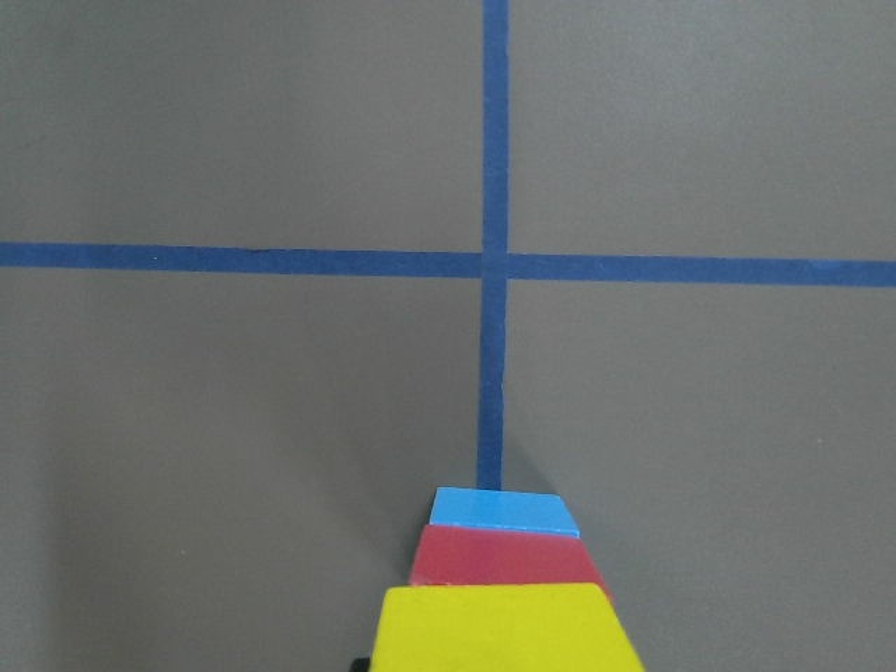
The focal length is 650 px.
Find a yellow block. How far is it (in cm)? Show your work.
Location: (542, 626)
Endpoints: (378, 627), (620, 627)
Span in the image = 620 - 378 = 242 px
Real span: about 4.8 cm
Distance from the camera = focal length * real span / span in the image = 650 * 4.8 / 242 = 12.9 cm
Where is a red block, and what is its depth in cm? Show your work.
Location: (455, 556)
Endpoints: (416, 554), (594, 564)
Span in the image = sqrt((594 - 416)^2 + (564 - 554)^2) = 178 px
Real span: about 5.1 cm
Distance from the camera = focal length * real span / span in the image = 650 * 5.1 / 178 = 18.6 cm
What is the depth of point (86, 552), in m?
0.265
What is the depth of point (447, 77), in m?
0.257
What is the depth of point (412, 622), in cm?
13.1
